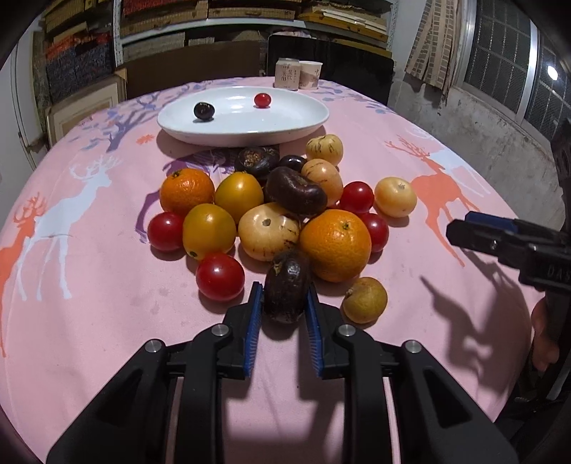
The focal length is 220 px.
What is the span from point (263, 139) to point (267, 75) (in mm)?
1243

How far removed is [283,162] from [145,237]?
0.454 feet

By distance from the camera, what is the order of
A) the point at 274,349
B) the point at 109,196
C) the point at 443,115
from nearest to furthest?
1. the point at 274,349
2. the point at 109,196
3. the point at 443,115

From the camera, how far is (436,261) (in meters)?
0.161

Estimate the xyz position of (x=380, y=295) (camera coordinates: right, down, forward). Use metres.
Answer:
(0.058, 0.035, 0.117)

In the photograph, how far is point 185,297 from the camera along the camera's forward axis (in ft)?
0.412

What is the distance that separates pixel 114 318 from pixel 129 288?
0.025m

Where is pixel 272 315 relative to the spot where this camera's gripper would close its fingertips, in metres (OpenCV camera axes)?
(-0.005, 0.006, -0.023)

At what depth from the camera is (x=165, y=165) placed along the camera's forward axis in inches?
8.68

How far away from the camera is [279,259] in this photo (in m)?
0.110

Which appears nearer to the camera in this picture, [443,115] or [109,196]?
[109,196]

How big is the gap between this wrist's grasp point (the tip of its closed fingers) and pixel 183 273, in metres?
0.067

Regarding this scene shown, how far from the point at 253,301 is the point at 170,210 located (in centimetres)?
10.1

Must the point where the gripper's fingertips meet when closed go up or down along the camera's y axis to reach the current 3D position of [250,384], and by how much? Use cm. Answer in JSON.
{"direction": "down", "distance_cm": 4.5}

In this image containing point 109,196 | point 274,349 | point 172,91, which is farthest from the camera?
point 172,91

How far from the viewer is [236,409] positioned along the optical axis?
86mm

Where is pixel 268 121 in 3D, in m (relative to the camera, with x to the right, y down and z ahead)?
(-0.020, -0.173, 0.301)

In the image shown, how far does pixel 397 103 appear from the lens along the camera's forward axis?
53.93 inches

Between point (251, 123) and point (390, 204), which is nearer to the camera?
point (390, 204)

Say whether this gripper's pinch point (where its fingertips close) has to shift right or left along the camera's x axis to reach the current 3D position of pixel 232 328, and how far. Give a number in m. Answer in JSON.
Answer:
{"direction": "left", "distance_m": 0.019}

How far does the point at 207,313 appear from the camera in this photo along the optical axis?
0.121 meters

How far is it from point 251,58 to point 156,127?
1157 millimetres

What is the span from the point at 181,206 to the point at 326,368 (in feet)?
0.457

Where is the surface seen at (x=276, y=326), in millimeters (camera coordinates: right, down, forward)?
(-4, 54, 121)

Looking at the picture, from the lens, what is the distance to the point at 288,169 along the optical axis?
0.137 metres

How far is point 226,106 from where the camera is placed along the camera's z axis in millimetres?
340
